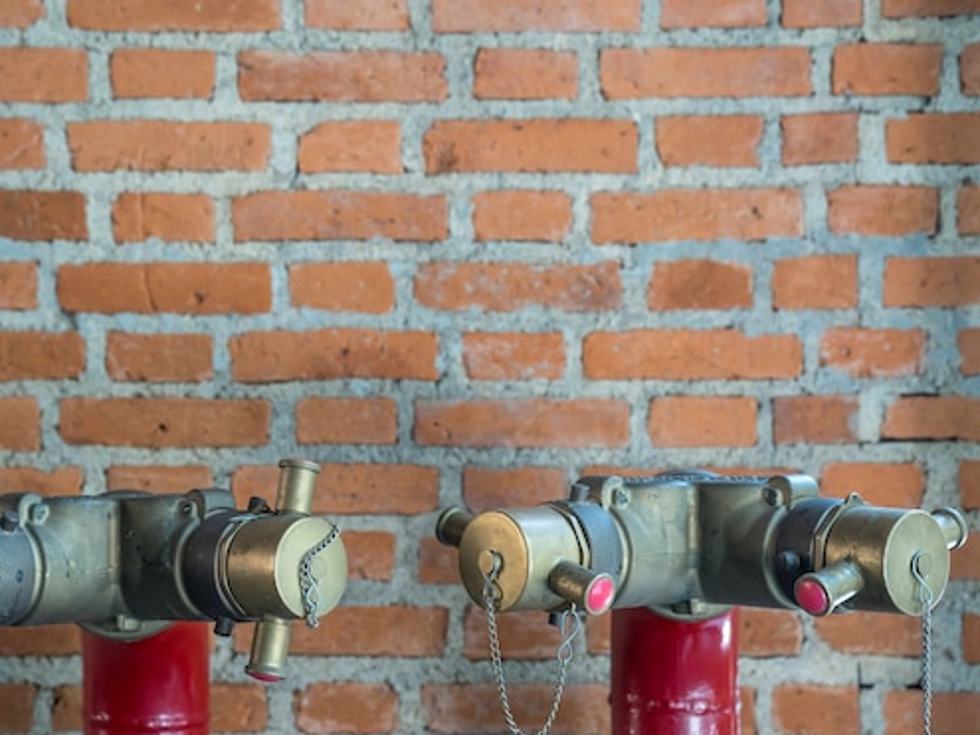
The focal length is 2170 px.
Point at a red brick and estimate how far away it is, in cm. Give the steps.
Position in the image: (689, 355)
Edges: (583, 353), (800, 355)
Size in the image = √((800 − 583)² + (355 − 353)²) = 217 px
Physical size ≈ 20.6 cm
Depth = focal length × physical size / size in the image = 2170 × 20.6 / 217 = 206.0 cm
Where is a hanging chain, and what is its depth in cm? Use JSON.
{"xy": [497, 658], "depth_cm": 198.2}
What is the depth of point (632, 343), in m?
2.06
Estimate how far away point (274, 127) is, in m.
2.05
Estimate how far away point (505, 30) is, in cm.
205.4
